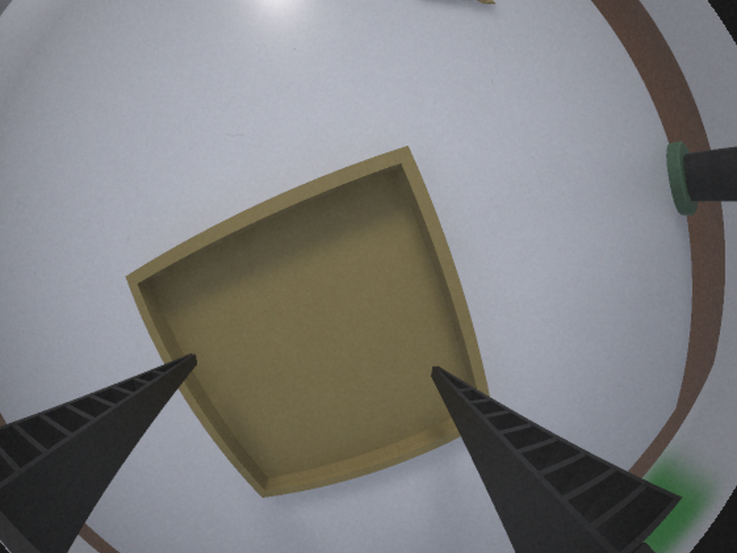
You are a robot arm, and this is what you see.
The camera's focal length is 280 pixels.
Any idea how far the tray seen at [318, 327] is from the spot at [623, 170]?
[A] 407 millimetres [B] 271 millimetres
B

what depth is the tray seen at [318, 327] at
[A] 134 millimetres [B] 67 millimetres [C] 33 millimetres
A

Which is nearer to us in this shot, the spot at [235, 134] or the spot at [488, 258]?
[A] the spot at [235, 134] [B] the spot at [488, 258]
A

